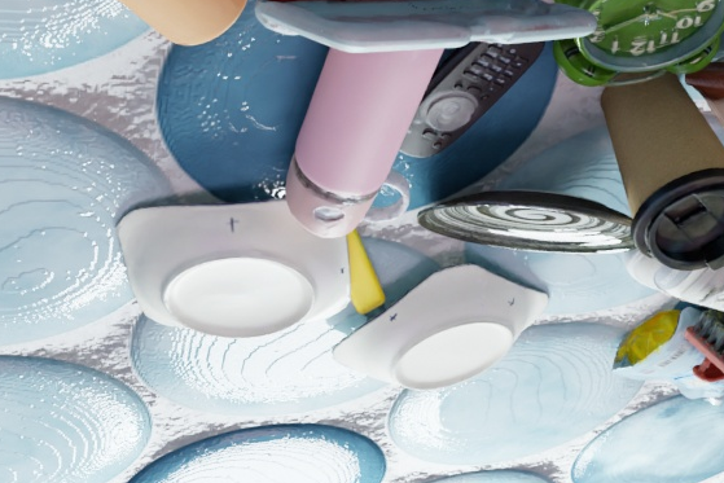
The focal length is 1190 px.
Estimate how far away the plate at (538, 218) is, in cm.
90.0
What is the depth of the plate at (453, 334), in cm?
103.9
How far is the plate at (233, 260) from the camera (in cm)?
88.9
